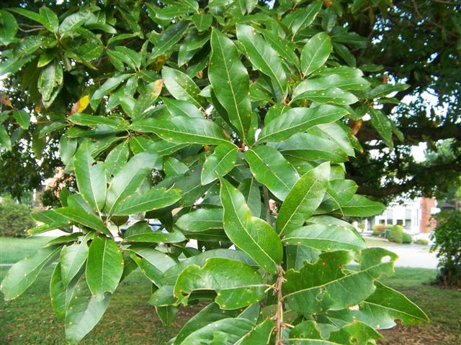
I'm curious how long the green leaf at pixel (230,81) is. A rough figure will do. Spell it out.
Five inches
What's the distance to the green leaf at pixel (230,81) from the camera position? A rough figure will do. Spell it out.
Twenty-seven inches
